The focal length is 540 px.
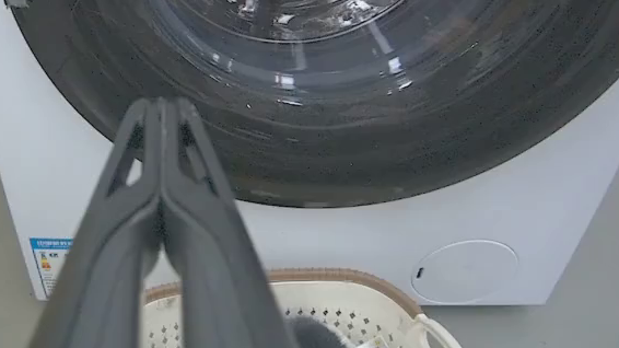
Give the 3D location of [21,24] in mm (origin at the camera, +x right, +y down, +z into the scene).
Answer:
(-218, -111, 363)

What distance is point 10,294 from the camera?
0.665 m

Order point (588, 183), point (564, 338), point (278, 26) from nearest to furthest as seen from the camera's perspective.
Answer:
point (278, 26) → point (588, 183) → point (564, 338)

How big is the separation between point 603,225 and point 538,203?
1.078ft

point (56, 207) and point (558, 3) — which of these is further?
point (56, 207)

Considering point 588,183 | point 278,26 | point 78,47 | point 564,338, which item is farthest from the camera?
point 564,338

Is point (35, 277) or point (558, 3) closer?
point (558, 3)

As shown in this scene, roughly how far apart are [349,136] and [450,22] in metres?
0.128

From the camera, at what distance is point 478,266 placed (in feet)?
2.190

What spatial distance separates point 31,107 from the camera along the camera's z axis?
1.455ft

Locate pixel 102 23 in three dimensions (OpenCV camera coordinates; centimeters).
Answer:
(-15.9, -11.5, 38.6)

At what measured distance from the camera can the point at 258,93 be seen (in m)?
0.479

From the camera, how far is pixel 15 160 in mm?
480

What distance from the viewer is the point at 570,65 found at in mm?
447

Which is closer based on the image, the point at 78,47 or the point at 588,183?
the point at 78,47

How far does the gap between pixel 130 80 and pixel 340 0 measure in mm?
197

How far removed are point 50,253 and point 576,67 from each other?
53.1 cm

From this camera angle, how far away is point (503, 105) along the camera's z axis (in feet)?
1.542

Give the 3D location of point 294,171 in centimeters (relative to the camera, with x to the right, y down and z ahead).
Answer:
(-1.4, -0.2, 48.6)

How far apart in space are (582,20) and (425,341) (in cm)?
29.9

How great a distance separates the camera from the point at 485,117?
0.477 metres

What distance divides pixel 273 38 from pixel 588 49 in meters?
0.239

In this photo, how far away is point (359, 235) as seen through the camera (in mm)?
611
